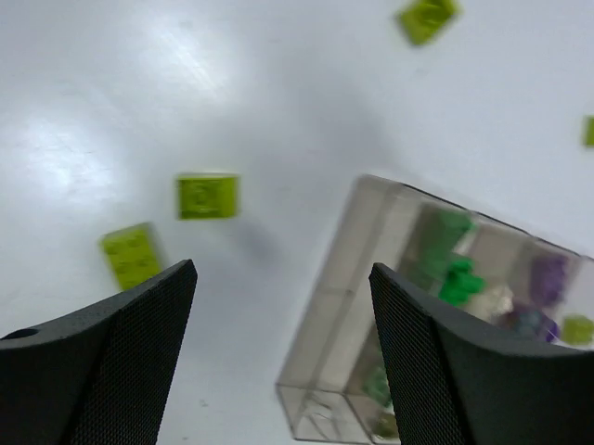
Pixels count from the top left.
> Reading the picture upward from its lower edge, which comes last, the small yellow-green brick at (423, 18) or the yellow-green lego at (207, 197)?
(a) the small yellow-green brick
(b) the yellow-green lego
a
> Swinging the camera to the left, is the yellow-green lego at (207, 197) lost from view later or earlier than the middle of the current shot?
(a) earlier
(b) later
b
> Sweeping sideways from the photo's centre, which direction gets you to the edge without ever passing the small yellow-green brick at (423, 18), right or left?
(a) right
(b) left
b
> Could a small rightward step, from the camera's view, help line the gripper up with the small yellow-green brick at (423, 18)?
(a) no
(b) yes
b
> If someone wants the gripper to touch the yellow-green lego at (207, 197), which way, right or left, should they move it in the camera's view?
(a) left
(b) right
a
